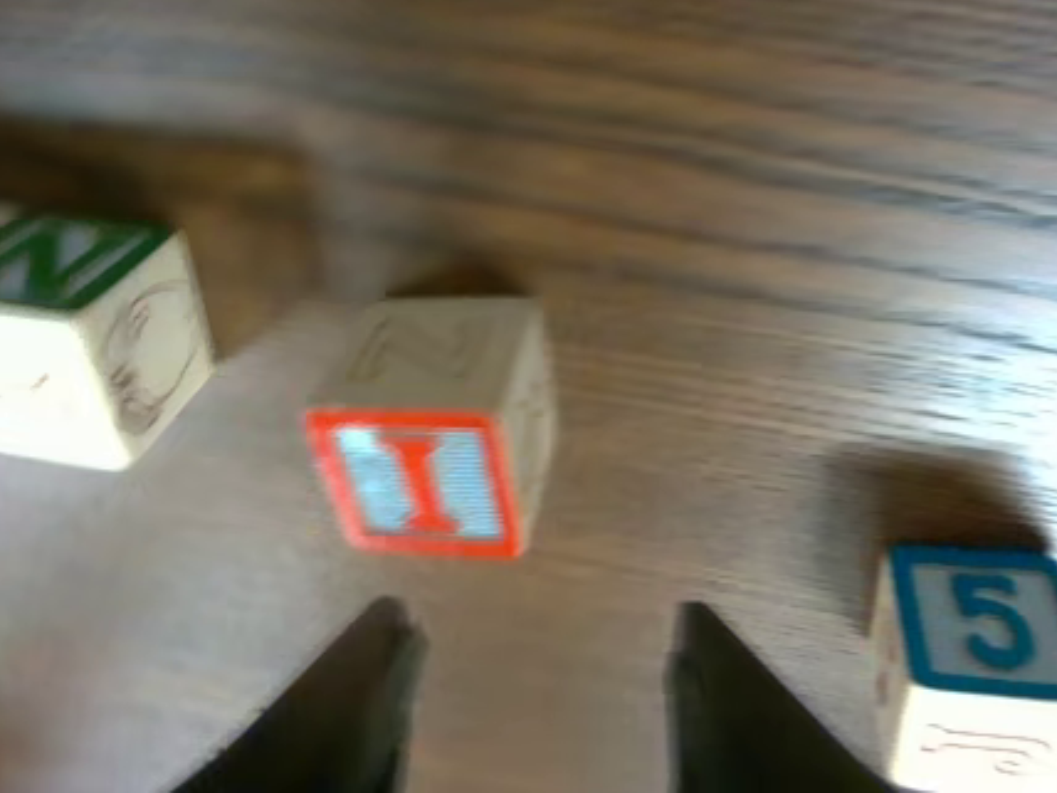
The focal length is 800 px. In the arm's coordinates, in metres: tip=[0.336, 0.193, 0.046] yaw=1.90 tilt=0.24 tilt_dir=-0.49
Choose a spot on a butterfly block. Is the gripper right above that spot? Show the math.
Butterfly block: at (430, 408)
Spot straight below the gripper: (594, 372)
Error right in the image: about -0.020 m
Error up in the image: about 0.011 m, after correcting for the viewing angle (in raw pixels, the point is below the landing spot)
Image right, in the arm's axes = (cos(yaw), sin(yaw)) = (cos(1.90), sin(1.90)) = (-0.323, 0.946)
Image up, in the arm's axes = (-sin(yaw), cos(yaw)) = (-0.946, -0.323)
Move = error right * image right + error up * image up = -0.020 * (-0.323, 0.946) + 0.011 * (-0.946, -0.323) = (-0.004, -0.022) m
Target = tip + move = (0.336, 0.193) + (-0.004, -0.022) = (0.332, 0.171) m
Distance to move = sqrt((-0.004)^2 + (-0.022)^2) = 0.022 m
Lined up (within 0.02 m)? 0.022 >= 0.02, so no
